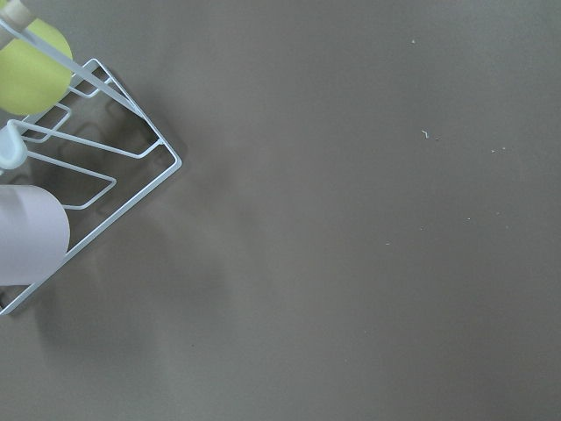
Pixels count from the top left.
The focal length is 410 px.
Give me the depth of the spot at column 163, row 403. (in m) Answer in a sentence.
The spot at column 163, row 403 lies at roughly 0.378m from the camera.
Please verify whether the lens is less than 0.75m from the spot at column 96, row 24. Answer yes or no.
yes
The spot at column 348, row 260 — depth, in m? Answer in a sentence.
The image puts the spot at column 348, row 260 at a depth of 0.371m.
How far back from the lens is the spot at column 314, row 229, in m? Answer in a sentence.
The spot at column 314, row 229 has a depth from the camera of 0.375m.
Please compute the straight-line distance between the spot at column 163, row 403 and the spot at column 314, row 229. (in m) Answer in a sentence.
From the spot at column 163, row 403 to the spot at column 314, row 229 it is 0.214m.
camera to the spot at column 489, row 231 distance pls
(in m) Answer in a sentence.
The camera is separated from the spot at column 489, row 231 by 0.362m.
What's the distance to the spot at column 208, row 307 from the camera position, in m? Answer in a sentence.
The z-distance from the camera to the spot at column 208, row 307 is 0.380m.
